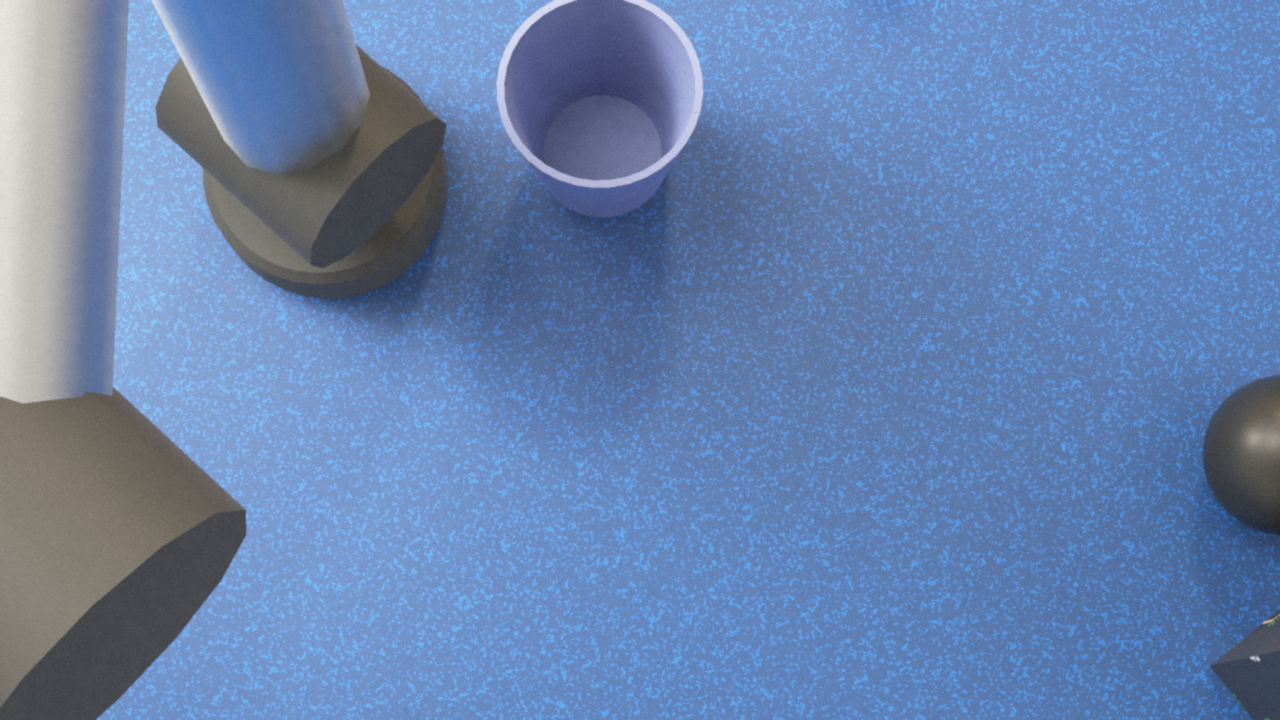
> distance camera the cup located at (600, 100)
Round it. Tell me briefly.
The depth is 38 in.
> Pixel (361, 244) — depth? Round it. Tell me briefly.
It's about 35 in away.
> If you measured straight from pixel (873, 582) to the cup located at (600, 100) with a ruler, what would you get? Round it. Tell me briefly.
My estimate is 10 in.
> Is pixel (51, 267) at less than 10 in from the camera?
No.
